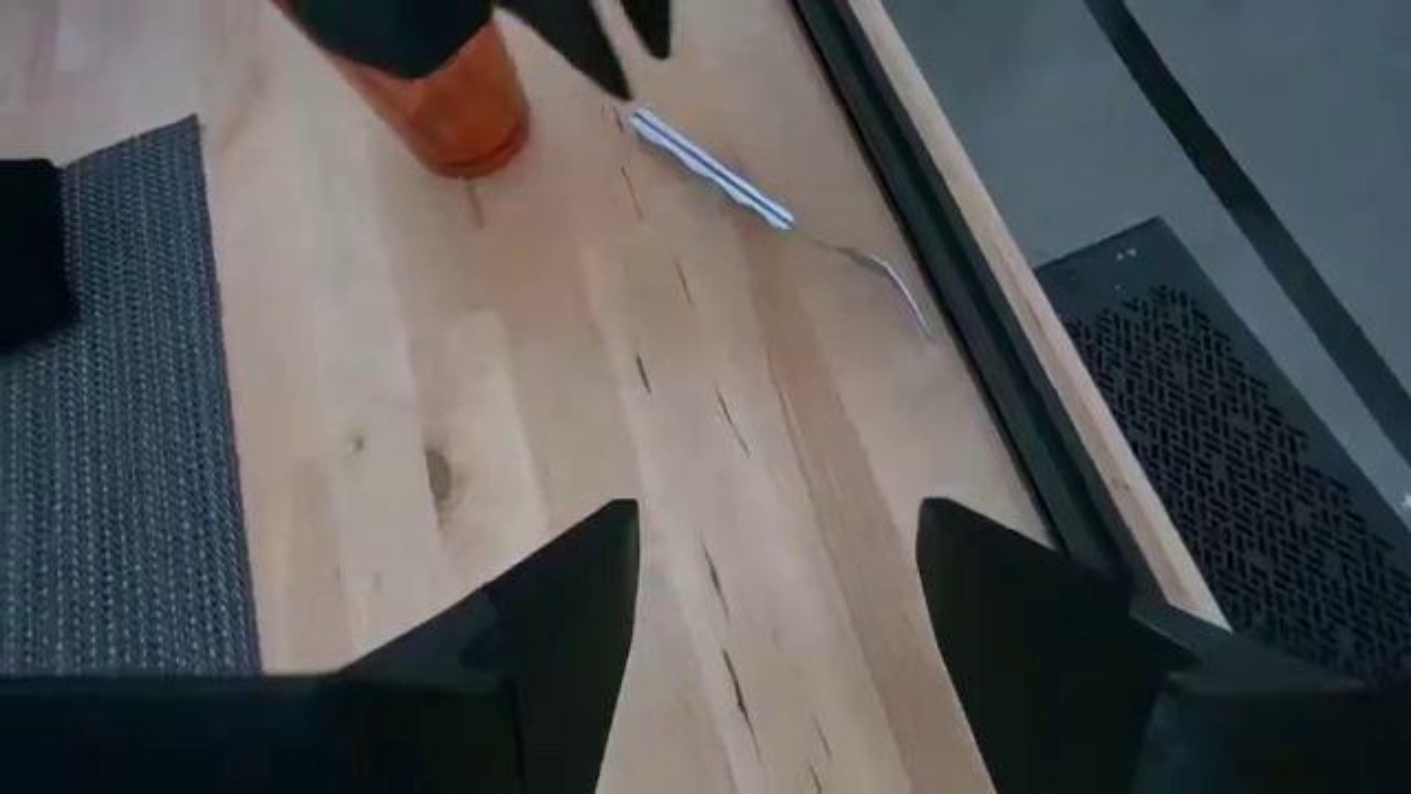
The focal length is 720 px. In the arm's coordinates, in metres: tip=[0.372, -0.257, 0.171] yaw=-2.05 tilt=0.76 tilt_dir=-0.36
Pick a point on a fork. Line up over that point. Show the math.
Fork: at (750, 197)
Going straight down, the gripper lands at: (788, 628)
Gap right in the picture: about -0.008 m
Gap up in the picture: about 0.190 m
Picture right, in the arm's axes = (cos(yaw), sin(yaw)) = (cos(-2.05), sin(-2.05)) = (-0.461, -0.887)
Picture up, in the arm's axes = (-sin(yaw), cos(yaw)) = (0.887, -0.461)
Move = gap right * picture right + gap up * picture up = -0.008 * (-0.461, -0.887) + 0.190 * (0.887, -0.461) = (0.172, -0.080) m
Goal = tip + move = (0.372, -0.257) + (0.172, -0.080) = (0.544, -0.337) m
Length of the move = sqrt(0.172^2 + (-0.080)^2) = 0.190 m
Already lined up (within 0.02 m)? 0.190 >= 0.02, so no
